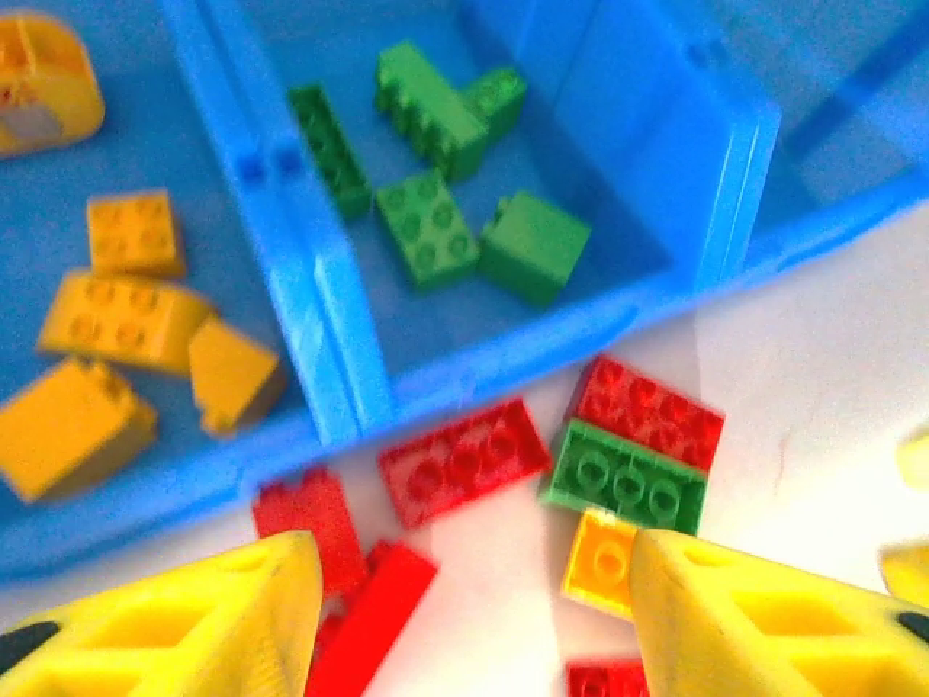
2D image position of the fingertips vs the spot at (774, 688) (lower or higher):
higher
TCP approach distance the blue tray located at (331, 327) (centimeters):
7
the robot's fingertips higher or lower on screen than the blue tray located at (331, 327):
lower
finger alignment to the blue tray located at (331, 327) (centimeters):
left by 4 and up by 1
